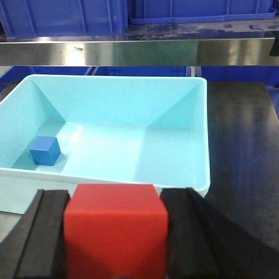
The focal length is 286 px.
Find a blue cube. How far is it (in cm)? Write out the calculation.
Pixel: (45, 151)
Endpoints: (29, 151), (60, 151)
Size in the image = 60 − 29 = 31 px
Actual size ≈ 5.3 cm
Depth = focal length × actual size ÷ size in the image = 286 × 5.3 ÷ 31 = 48.9 cm
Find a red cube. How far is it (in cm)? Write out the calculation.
Pixel: (115, 229)
Endpoints: (64, 231), (167, 231)
Size in the image = 167 − 64 = 103 px
Actual size ≈ 3.3 cm
Depth = focal length × actual size ÷ size in the image = 286 × 3.3 ÷ 103 = 9.2 cm
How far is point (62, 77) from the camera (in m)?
0.514
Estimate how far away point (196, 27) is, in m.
0.674
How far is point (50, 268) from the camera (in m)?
0.071
